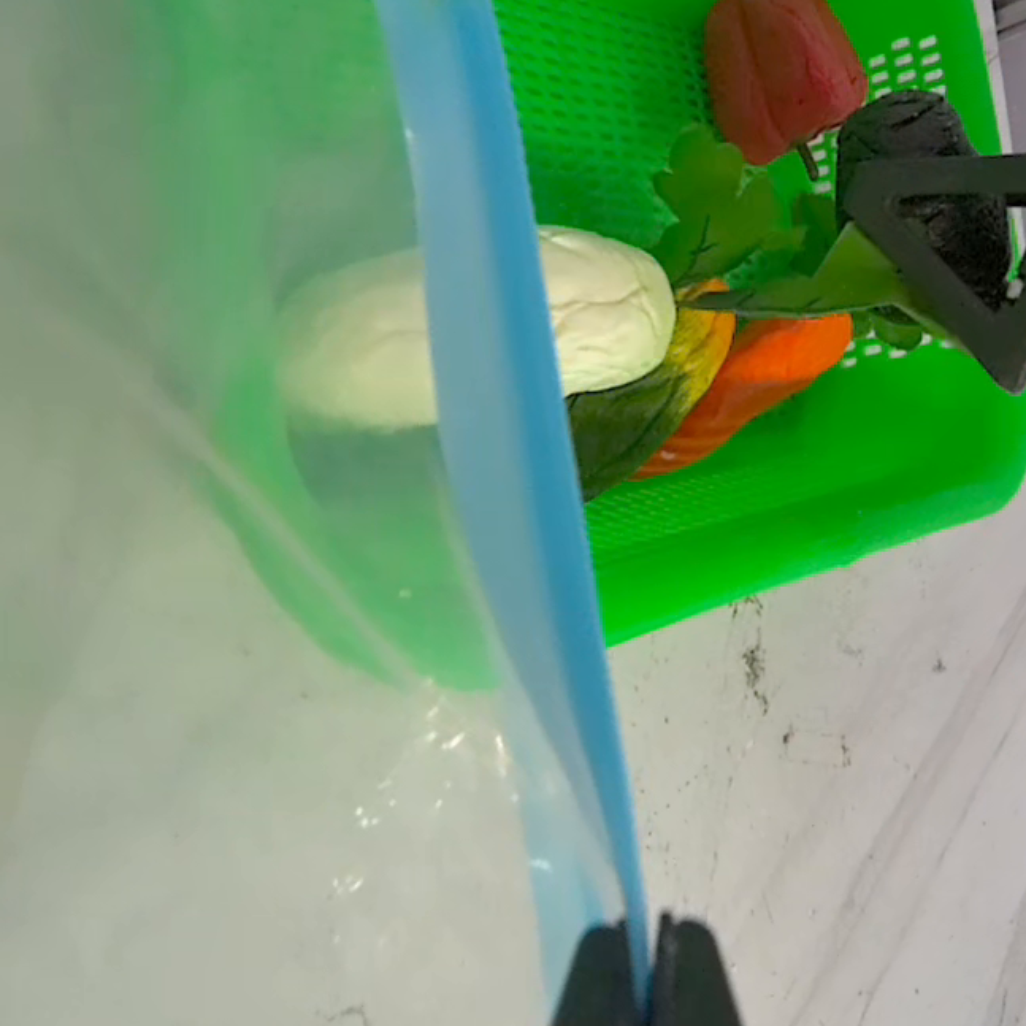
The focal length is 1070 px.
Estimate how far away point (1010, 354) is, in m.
0.312
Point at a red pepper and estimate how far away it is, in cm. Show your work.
Location: (790, 83)
Edges: (710, 94), (839, 25)
Apparent size = sqrt((839 - 710)^2 + (94 - 25)^2) = 146 px
Physical size ≈ 6.2 cm
Distance = focal length * physical size / apparent size = 1070 * 6.2 / 146 = 45.4 cm
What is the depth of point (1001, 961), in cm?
56.6
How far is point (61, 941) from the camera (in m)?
0.255
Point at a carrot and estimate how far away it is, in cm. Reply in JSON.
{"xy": [790, 352], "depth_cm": 42.6}
